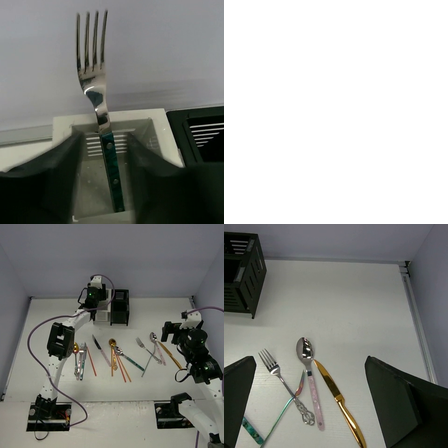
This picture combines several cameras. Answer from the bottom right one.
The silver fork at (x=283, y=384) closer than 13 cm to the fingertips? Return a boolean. False
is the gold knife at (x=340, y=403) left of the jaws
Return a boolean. False
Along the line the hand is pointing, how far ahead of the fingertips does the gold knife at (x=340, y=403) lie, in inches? Around 2.9 in to go.
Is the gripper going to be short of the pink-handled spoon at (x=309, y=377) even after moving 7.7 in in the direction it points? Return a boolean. False
